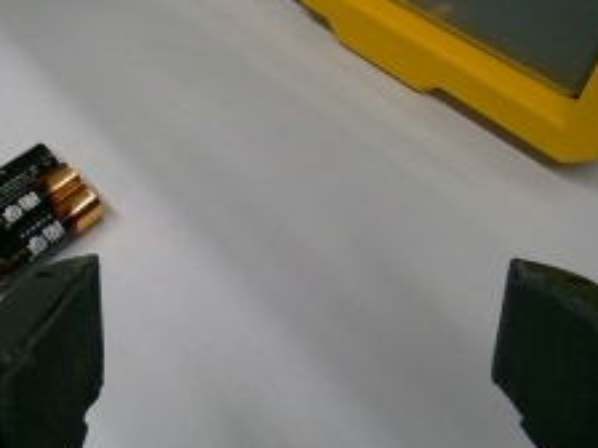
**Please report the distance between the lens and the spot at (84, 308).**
The spot at (84, 308) sits about 8.6 centimeters away.

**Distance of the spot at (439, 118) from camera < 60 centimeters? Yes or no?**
Yes

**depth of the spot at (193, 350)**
Around 18.3 centimeters.

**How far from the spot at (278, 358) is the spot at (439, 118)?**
Around 12.6 centimeters, point to point.

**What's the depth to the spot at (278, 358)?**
Looks like 18.2 centimeters.

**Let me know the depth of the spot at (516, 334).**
Somewhere near 10.2 centimeters.

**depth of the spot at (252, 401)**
Approximately 17.3 centimeters.

